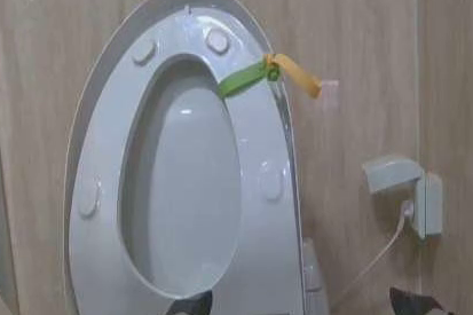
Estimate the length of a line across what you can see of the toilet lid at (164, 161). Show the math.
Physical size ≈ 37.1 cm
Edge pixels: (68, 161), (293, 161)
Apparent size = 293 - 68 = 225 px
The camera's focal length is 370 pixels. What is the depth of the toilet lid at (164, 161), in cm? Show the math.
Depth = focal length · physical size / apparent size = 370 · 37.1 / 225 = 61.0 cm
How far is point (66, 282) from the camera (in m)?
0.592
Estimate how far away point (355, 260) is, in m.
0.912
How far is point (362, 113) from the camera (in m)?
0.901
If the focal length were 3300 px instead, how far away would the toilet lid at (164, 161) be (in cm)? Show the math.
Depth = focal length · physical size / apparent size = 3300 · 37.1 / 225 = 544.1 cm
